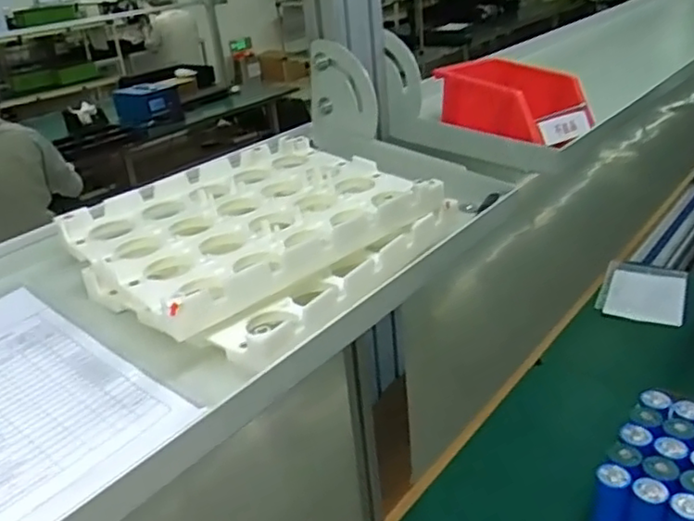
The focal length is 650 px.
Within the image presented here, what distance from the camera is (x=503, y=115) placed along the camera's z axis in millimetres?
689

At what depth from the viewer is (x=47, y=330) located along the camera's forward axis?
1.421ft

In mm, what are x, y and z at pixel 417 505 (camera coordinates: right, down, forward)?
(113, 392, 1041)

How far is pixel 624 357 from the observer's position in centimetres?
138.0

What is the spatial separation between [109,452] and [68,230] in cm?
19.6

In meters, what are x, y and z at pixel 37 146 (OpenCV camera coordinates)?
(-1.268, -0.465, 2.666)

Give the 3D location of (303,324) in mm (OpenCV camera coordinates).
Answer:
(-26, 39, 396)

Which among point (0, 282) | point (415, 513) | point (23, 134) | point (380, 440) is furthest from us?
point (23, 134)

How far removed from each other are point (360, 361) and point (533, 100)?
0.39 meters

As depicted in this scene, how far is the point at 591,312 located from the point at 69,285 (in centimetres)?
120.9

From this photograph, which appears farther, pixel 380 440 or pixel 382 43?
pixel 380 440

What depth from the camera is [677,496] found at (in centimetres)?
76.2

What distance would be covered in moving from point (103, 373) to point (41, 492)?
8.8 cm

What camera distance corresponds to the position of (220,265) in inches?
16.58

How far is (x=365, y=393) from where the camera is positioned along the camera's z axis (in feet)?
2.88

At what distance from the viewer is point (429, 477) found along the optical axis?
1.04m

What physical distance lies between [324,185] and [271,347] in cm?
19.0

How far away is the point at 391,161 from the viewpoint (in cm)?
67.2

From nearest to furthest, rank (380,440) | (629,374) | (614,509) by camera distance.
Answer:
(614,509), (380,440), (629,374)

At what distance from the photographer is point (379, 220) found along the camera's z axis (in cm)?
46.5

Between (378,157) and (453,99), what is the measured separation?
0.443 feet

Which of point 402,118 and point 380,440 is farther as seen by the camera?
point 380,440

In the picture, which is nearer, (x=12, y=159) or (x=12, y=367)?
(x=12, y=367)
